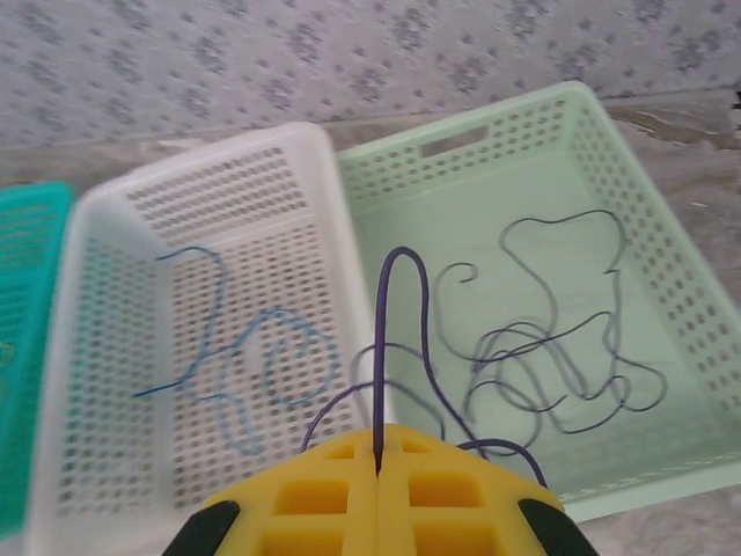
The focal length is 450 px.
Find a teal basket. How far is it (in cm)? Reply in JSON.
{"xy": [35, 211], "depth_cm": 47.9}
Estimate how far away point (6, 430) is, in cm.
34.8
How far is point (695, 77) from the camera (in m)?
0.488
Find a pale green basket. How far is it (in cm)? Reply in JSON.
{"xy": [435, 188], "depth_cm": 48.1}
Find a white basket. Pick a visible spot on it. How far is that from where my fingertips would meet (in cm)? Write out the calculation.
Where the fingertips would meet: at (377, 449), depth ≈ 9.3 cm
White basket: at (127, 463), depth ≈ 38.1 cm
Ahead = object depth − fingertip depth = 38.1 − 9.3 = 28.8 cm
Right of the fingertips ≈ -20.9 cm
Down from the fingertips ≈ 12.2 cm
Distance = √(ahead² + right² + down²) = √(28.8² + (-20.9)² + 12.2²) = 37.6 cm
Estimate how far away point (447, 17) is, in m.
0.452
